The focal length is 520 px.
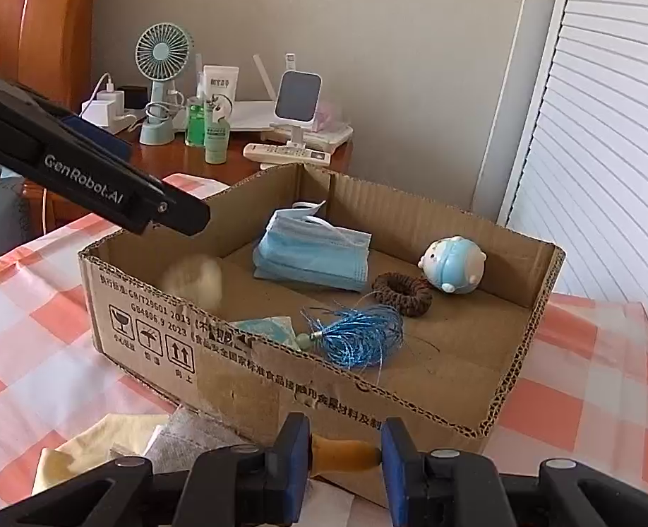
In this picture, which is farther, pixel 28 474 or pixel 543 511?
pixel 28 474

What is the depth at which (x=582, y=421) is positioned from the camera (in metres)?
0.32

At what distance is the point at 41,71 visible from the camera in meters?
0.81

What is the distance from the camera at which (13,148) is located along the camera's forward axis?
16.3 cm

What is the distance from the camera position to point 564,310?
1.435 feet

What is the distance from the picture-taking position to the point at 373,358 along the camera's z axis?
1.066 ft

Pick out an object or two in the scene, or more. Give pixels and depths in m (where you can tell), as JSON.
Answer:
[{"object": "yellow cloth", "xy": [80, 458]}, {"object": "box", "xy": [292, 379], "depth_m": 0.240}]

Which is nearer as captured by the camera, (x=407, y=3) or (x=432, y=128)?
(x=407, y=3)

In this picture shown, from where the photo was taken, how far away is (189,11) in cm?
94.5

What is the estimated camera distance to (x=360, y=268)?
0.40 meters

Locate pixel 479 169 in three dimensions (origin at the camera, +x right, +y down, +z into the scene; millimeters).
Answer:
(319, -199, 1049)

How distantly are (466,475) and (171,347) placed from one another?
22.3 centimetres

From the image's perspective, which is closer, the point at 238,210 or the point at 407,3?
the point at 238,210

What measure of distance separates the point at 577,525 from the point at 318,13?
1013mm

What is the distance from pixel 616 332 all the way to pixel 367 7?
2.508ft

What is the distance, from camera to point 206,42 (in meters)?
0.97

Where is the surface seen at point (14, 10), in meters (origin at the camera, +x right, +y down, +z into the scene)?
(-0.570, -0.478, 0.768)

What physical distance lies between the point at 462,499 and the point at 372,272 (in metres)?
0.37
